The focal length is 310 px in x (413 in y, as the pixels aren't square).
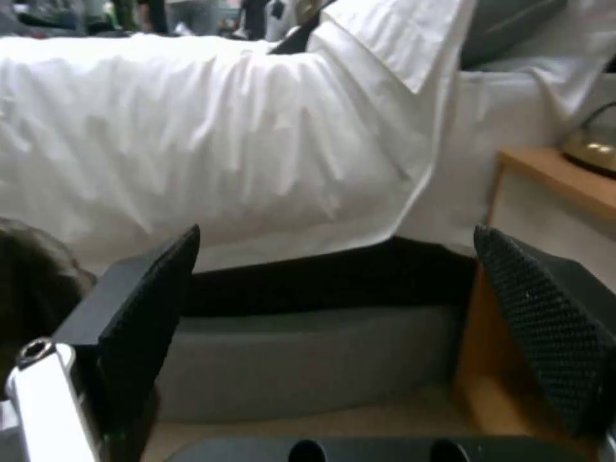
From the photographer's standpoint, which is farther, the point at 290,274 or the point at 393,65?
the point at 290,274

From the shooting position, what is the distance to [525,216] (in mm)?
484

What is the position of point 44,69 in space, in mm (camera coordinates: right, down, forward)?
(-375, -169, 440)

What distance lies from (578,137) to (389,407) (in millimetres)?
496

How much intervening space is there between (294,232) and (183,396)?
34.7cm

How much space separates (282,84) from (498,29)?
342 mm

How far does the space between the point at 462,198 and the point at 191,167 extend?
1.359 ft

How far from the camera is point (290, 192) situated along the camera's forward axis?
0.43 m

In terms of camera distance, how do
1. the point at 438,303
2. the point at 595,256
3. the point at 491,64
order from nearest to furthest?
1. the point at 595,256
2. the point at 491,64
3. the point at 438,303

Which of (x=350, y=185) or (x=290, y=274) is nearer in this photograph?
(x=350, y=185)

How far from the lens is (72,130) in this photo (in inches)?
17.06

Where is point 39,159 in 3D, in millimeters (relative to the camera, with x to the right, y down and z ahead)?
(-400, -78, 460)

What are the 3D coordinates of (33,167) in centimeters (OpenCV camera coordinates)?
(-41.4, -6.9, 46.6)

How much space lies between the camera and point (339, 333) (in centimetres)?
57.8

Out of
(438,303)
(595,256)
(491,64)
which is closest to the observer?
(595,256)

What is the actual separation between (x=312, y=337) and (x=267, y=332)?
80mm

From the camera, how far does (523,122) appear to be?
489 mm

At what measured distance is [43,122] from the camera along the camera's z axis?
0.45 m

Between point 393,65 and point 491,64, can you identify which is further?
point 491,64

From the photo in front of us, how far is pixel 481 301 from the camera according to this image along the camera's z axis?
1.943 ft

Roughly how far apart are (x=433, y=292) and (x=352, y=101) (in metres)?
0.34

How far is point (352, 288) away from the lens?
0.56 metres

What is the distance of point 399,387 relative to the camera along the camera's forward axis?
0.66 metres
